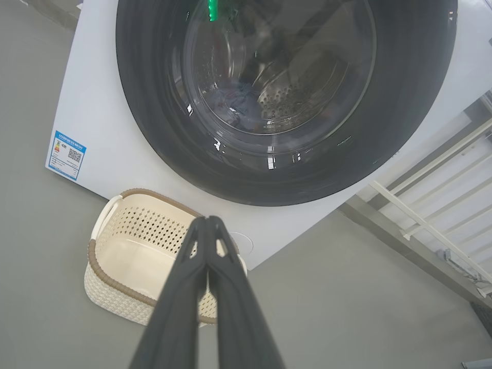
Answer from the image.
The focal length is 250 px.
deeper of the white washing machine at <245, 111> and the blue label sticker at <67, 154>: blue label sticker
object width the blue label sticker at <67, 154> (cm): 7.1
